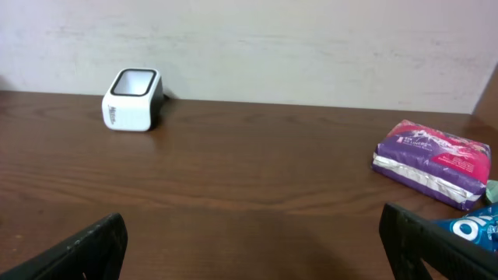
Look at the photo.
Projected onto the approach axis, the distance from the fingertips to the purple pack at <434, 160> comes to 22.7 cm.
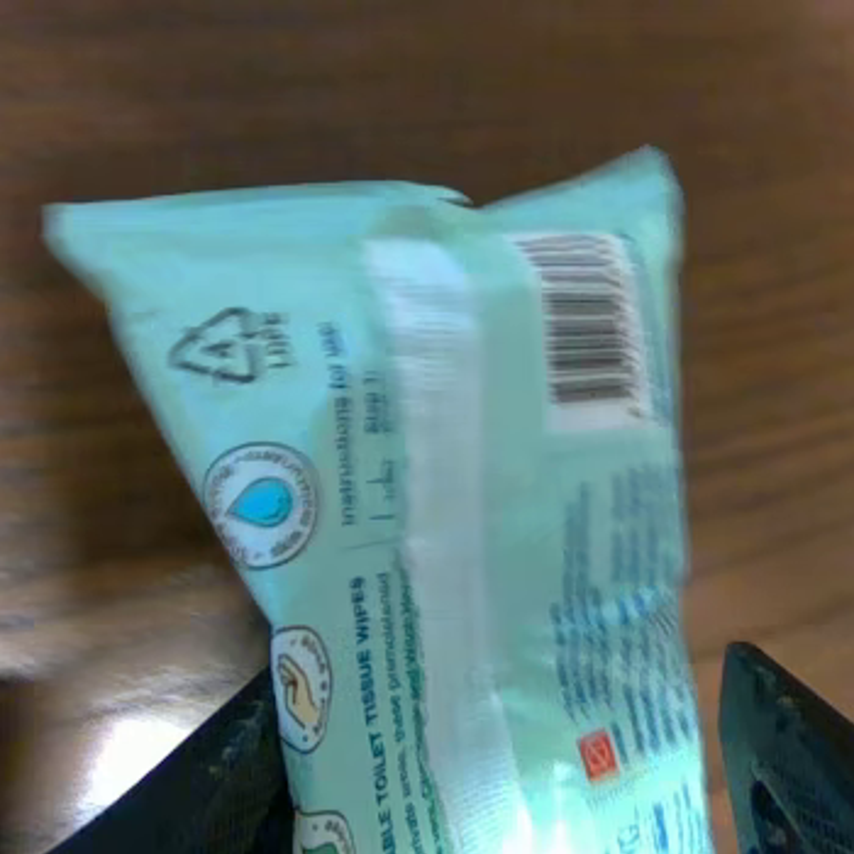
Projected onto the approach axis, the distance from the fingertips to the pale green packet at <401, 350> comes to 0.9 cm.
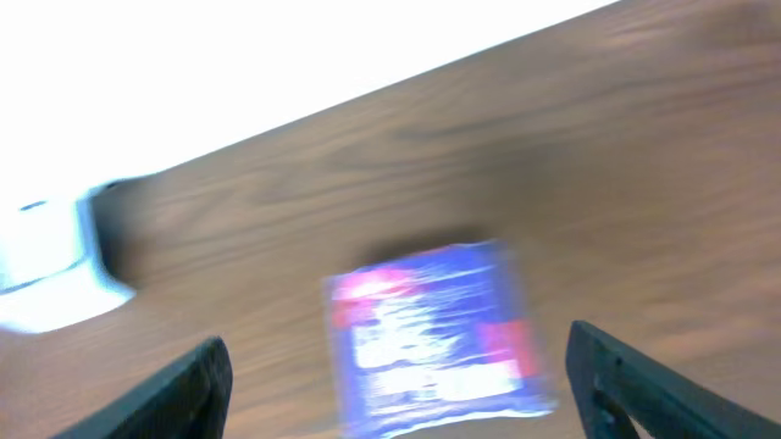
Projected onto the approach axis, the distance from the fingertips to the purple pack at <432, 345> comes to 14.4 cm.
